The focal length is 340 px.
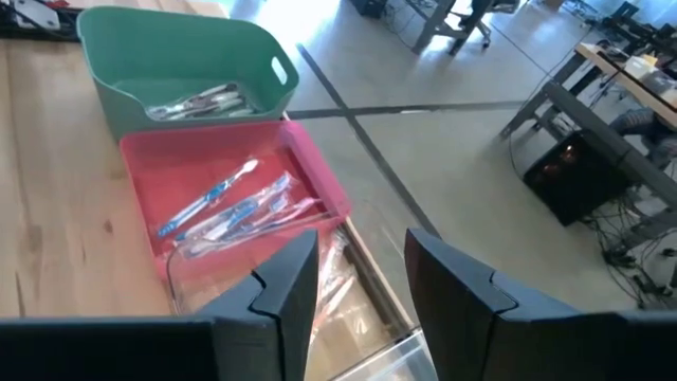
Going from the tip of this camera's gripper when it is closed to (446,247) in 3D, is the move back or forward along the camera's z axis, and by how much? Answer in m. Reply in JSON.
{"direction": "back", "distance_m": 0.018}

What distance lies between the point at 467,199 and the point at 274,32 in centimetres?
183.3

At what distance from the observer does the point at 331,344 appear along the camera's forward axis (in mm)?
416

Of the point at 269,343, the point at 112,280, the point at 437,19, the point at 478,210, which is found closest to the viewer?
the point at 269,343

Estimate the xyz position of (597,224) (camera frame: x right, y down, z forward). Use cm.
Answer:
(183.2, 26.3, 240.7)

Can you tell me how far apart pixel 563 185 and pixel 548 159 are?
20.9cm

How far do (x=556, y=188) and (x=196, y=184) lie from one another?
2538mm

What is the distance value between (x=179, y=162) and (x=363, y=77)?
7.658 feet

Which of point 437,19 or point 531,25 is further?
point 531,25

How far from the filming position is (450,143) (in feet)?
8.208

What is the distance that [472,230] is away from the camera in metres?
1.992

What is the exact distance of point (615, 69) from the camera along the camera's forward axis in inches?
84.99

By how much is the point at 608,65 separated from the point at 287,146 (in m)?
2.534

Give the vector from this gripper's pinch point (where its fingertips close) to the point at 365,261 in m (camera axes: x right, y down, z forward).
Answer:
(0.029, 0.086, 0.377)

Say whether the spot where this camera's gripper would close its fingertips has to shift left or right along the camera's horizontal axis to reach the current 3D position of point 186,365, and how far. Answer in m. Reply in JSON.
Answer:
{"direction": "left", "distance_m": 0.026}

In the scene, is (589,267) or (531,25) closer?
(589,267)

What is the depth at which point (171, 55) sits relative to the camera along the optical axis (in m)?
0.553

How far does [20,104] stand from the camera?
46.0cm

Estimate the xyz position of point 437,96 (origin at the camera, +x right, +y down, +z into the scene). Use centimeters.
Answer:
(83.7, -75.7, 287.8)

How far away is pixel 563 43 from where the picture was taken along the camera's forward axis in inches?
198.49

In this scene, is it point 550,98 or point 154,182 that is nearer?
point 154,182

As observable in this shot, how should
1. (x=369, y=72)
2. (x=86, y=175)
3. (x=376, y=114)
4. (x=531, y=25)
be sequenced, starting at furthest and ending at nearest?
1. (x=531, y=25)
2. (x=369, y=72)
3. (x=376, y=114)
4. (x=86, y=175)

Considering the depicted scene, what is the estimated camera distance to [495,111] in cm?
314.1

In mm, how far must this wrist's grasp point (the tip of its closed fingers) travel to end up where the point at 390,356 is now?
213

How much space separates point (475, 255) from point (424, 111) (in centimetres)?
123.9

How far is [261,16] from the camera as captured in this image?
105.10 inches

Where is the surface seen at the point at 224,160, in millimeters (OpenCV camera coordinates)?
(-171, -42, 527)
